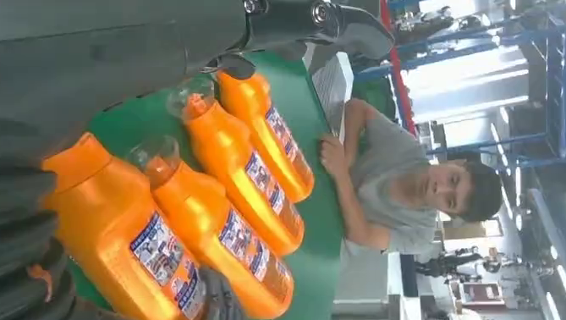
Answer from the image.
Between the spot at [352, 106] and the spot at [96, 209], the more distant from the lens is the spot at [352, 106].
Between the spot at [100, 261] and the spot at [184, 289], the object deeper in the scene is the spot at [184, 289].
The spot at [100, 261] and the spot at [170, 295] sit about 61 millimeters from each other.
